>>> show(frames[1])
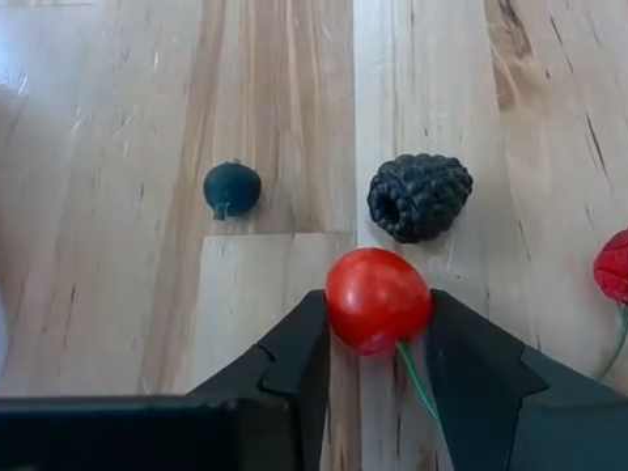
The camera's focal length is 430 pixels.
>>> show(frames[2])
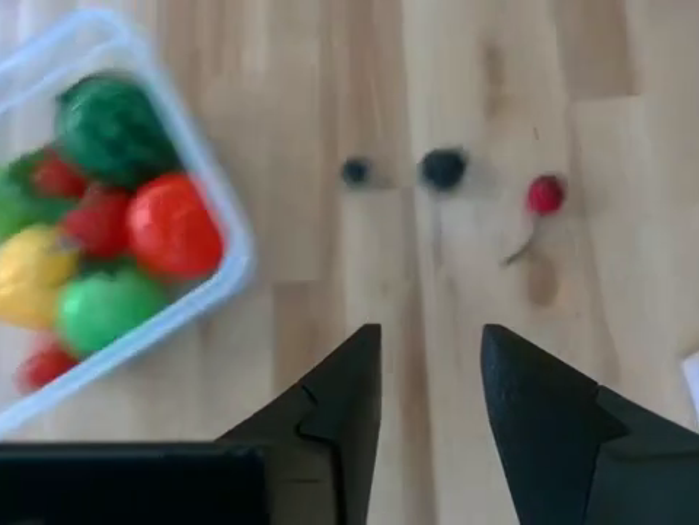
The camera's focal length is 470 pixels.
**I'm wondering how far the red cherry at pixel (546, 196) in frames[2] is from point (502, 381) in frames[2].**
The 3D distance between point (502, 381) in frames[2] and the red cherry at pixel (546, 196) in frames[2] comes to 18.9 centimeters.

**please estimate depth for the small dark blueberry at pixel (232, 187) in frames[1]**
Looking through the camera, the small dark blueberry at pixel (232, 187) in frames[1] is about 11.5 centimeters away.

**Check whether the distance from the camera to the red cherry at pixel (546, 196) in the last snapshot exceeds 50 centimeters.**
no

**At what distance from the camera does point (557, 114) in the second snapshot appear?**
The picture puts point (557, 114) in the second snapshot at a depth of 26.0 centimeters.

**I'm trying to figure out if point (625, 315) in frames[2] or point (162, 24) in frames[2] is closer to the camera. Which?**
Of point (625, 315) in frames[2] and point (162, 24) in frames[2], the shallower in depth is point (625, 315) in frames[2].

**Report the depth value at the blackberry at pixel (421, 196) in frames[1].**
Relative to the camera, the blackberry at pixel (421, 196) in frames[1] sits at a depth of 9.9 centimeters.

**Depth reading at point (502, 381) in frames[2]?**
Point (502, 381) in frames[2] sits 8.7 centimeters from the camera.

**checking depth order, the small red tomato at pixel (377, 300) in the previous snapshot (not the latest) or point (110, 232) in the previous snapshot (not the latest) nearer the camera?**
Of the small red tomato at pixel (377, 300) in the previous snapshot (not the latest) and point (110, 232) in the previous snapshot (not the latest), the lower depth value goes to the small red tomato at pixel (377, 300) in the previous snapshot (not the latest).

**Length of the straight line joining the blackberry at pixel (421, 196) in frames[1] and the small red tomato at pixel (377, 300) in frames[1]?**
The distance separating the blackberry at pixel (421, 196) in frames[1] and the small red tomato at pixel (377, 300) in frames[1] is roughly 2.6 centimeters.

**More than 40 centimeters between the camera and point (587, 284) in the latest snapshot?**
no

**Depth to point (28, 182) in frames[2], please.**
Point (28, 182) in frames[2] lies at roughly 26.7 centimeters from the camera.

